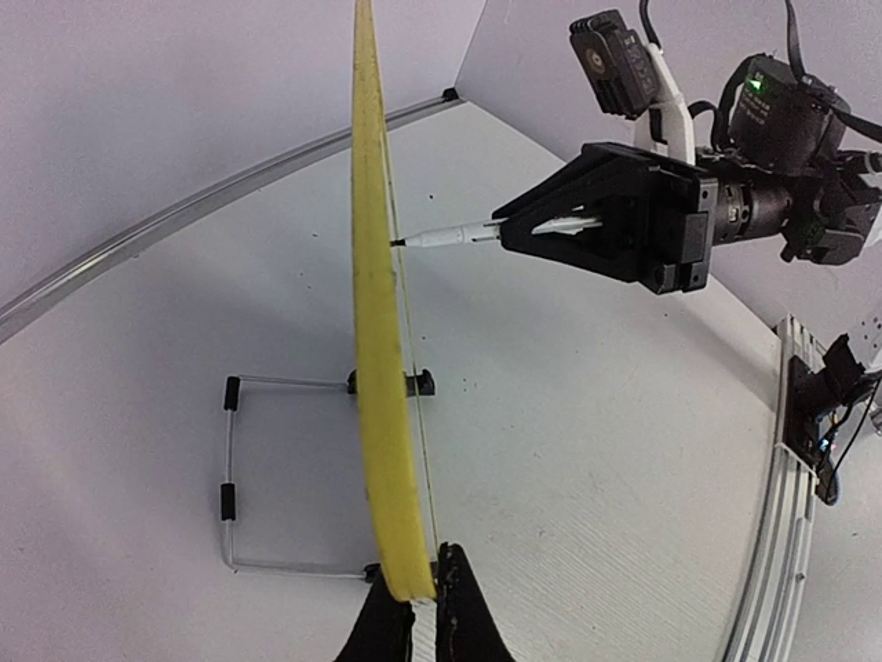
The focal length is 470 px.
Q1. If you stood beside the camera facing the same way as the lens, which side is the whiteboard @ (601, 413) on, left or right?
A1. right

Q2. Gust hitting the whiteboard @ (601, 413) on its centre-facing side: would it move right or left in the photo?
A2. right

